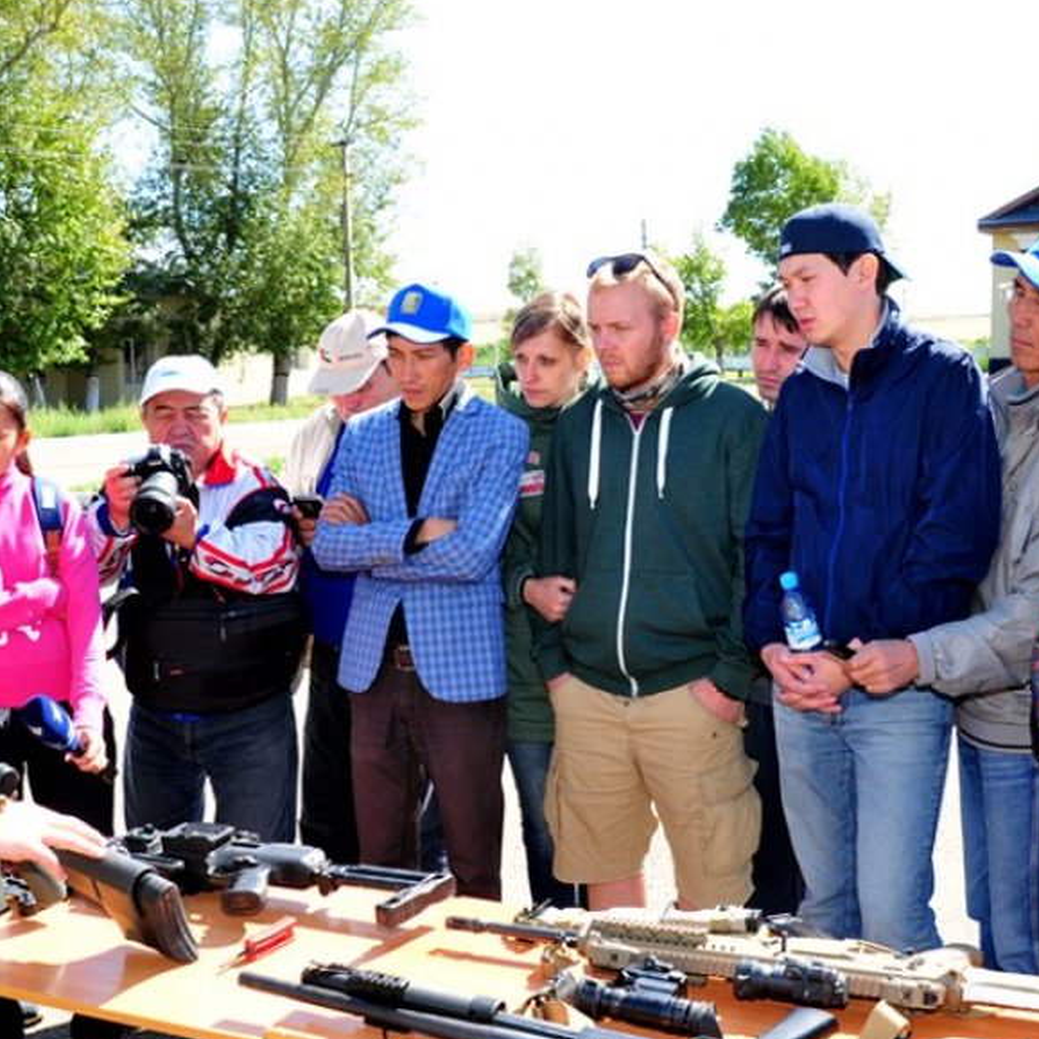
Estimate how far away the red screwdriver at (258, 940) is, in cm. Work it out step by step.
Edge pixels: (228, 965), (295, 932)
Actual span across the view: about 14.6 cm
Span in the image = sqrt((295 - 228)^2 + (965 - 932)^2) = 75 px
Focal length: about 1440 px
Depth = focal length * actual span / span in the image = 1440 * 14.6 / 75 = 280.3 cm
